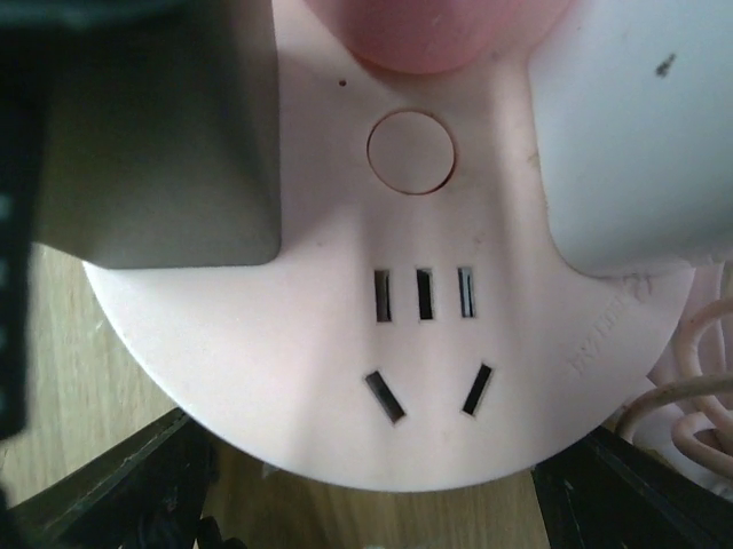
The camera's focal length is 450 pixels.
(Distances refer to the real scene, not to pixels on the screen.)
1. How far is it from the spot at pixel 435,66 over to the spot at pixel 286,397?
Roughly 5.4 centimetres
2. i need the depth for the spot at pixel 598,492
Roughly 6.9 centimetres
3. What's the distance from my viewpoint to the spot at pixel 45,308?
Roughly 9.7 centimetres
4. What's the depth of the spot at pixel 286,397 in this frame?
Roughly 6.0 centimetres
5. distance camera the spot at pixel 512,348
Roughly 6.4 centimetres
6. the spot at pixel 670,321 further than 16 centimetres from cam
No
